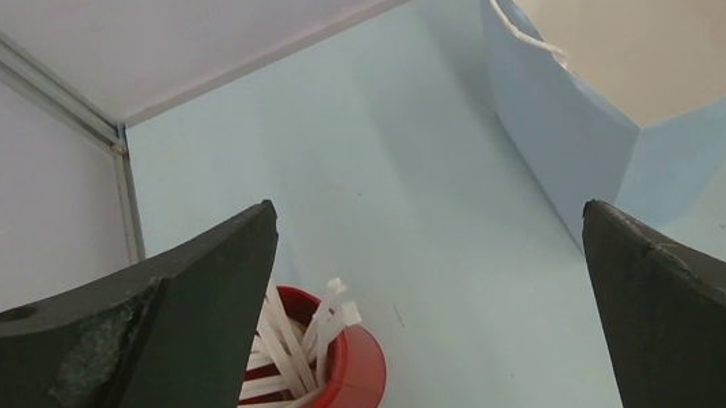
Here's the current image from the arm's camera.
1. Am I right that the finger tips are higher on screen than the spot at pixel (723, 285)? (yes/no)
Yes
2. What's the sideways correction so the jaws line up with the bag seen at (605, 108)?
10.4 cm right
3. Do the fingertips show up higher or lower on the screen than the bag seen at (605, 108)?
Lower
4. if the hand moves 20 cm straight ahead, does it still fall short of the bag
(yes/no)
No
